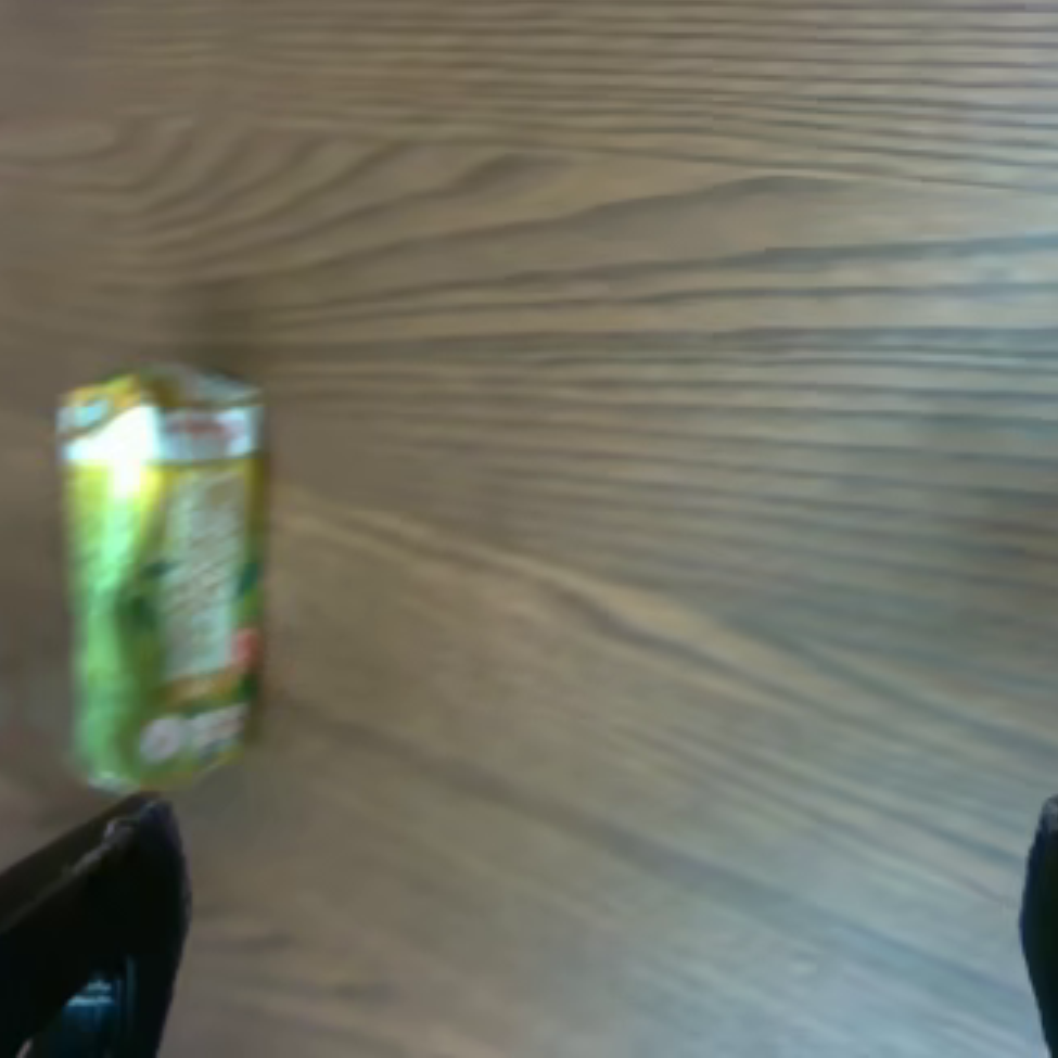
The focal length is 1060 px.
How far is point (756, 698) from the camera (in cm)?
29.2
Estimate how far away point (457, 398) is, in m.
0.332
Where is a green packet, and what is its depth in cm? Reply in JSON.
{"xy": [164, 444], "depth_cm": 33.0}
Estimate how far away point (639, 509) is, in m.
0.305
